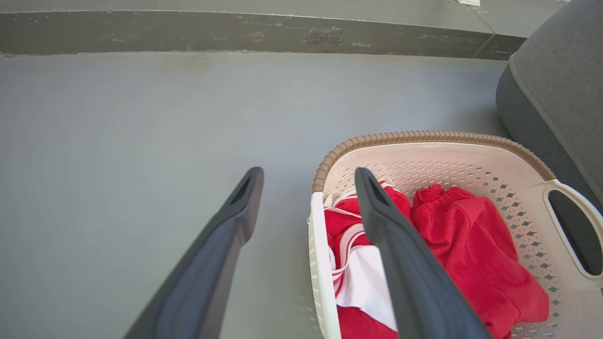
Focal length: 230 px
The spot at <313, 142> or the spot at <253, 305>, farther from camera? the spot at <313, 142>
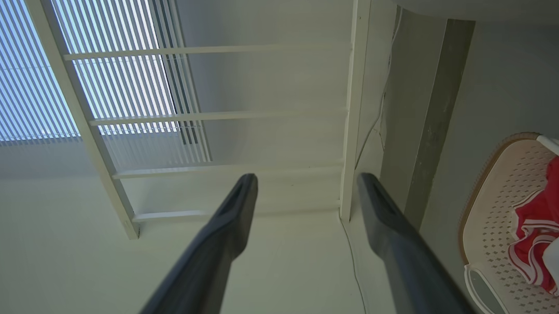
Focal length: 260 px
The spot at <206, 6> or the basket at <490, 234>, farther from camera? the spot at <206, 6>
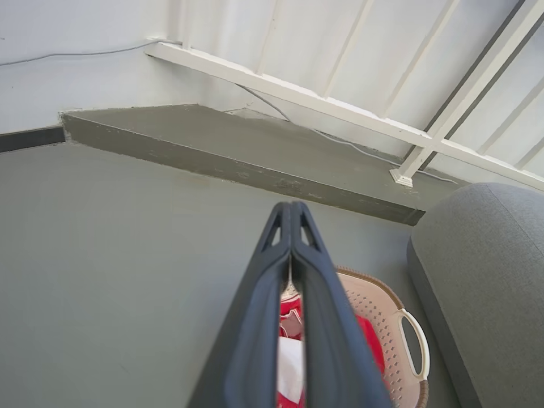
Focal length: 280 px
The spot at <247, 59> or the spot at <188, 297>, farther from camera? the spot at <247, 59>
